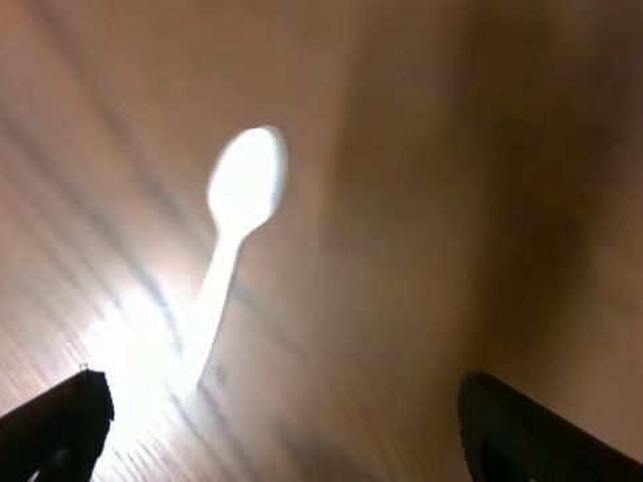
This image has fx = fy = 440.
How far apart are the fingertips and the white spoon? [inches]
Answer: 7.2
